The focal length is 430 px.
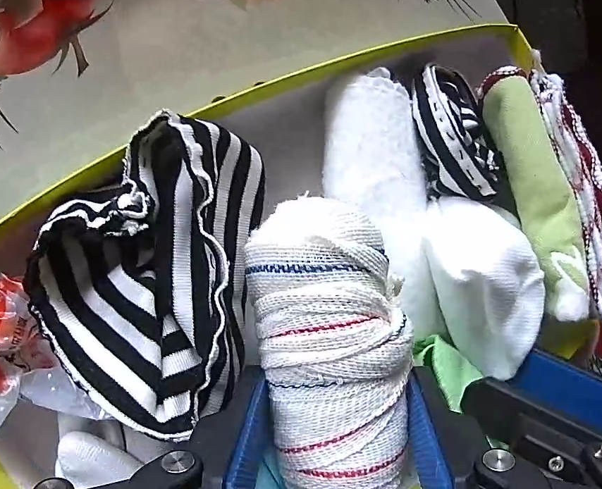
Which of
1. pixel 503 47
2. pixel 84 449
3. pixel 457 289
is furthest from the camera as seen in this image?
pixel 503 47

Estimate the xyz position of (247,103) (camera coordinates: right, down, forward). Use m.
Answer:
(-0.018, -0.046, 0.136)

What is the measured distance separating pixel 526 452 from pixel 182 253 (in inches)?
4.42

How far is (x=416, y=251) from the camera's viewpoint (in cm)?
14.4

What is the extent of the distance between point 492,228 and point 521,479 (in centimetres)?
9.0

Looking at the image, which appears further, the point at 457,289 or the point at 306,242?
the point at 457,289

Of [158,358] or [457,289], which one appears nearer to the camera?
[158,358]

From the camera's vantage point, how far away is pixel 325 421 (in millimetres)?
100

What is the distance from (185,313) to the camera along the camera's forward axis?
0.340ft

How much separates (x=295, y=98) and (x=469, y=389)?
11.5 centimetres

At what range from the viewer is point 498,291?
130 mm

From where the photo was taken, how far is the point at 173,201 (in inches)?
4.27

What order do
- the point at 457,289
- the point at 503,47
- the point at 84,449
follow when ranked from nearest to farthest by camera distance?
the point at 84,449
the point at 457,289
the point at 503,47

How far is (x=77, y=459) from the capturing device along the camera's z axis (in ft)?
0.31

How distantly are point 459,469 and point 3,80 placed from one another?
7.76 inches

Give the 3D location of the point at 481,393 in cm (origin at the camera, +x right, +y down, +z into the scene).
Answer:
(5.7, 4.7, 12.3)

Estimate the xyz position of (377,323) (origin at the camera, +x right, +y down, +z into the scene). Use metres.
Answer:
(0.019, 0.019, 0.104)

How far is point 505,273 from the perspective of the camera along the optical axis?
0.13 meters

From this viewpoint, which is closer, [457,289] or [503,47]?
[457,289]

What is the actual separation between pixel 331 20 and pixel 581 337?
18.8 cm

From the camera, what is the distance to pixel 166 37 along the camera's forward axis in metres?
0.16

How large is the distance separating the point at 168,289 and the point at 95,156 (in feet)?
0.24

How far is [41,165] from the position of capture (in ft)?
0.45
